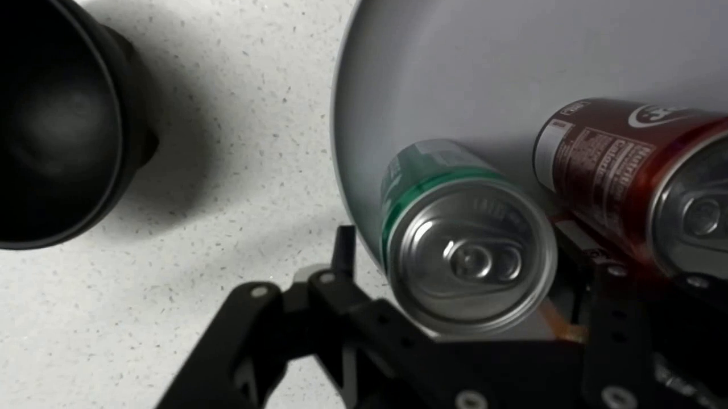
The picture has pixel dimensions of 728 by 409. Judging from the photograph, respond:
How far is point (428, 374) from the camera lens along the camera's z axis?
74 millimetres

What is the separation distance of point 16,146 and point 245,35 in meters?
0.134

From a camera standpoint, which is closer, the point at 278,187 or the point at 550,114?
the point at 550,114

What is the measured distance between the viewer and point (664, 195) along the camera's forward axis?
0.404ft

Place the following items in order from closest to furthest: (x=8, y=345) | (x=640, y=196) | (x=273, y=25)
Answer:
1. (x=640, y=196)
2. (x=273, y=25)
3. (x=8, y=345)

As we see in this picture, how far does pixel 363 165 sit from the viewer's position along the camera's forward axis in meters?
0.224

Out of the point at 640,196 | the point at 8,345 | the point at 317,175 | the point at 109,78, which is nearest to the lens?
the point at 640,196

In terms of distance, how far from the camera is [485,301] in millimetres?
140

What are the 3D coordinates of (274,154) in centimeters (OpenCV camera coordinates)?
(-5.2, -2.5, 23.4)

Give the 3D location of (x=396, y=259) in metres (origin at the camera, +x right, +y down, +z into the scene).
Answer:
(0.009, 0.020, 0.136)

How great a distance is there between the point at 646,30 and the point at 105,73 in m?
0.248

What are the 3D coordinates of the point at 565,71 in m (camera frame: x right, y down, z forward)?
(0.101, -0.066, 0.213)

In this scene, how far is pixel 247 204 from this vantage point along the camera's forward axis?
243 mm

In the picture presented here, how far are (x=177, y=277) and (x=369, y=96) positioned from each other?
0.533ft

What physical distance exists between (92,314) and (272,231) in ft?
0.441

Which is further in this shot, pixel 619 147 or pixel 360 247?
pixel 360 247

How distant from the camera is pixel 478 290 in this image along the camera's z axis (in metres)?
0.138

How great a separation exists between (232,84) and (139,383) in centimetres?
21.2

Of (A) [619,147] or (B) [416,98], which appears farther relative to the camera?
(B) [416,98]

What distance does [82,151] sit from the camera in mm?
228

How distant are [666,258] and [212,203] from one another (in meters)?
0.217

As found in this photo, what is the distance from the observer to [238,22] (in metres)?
0.215

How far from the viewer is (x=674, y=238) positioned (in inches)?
4.98
